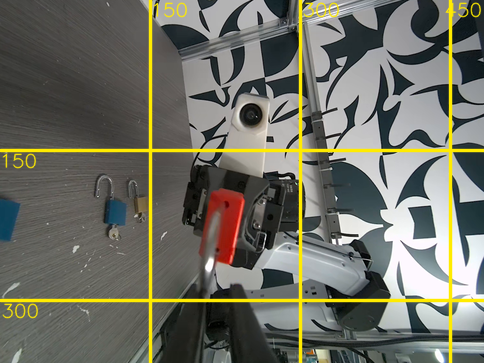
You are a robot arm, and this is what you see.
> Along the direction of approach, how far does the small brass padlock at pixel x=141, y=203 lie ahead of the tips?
29.9 cm forward.
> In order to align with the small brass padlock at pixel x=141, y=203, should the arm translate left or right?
Easy: left.
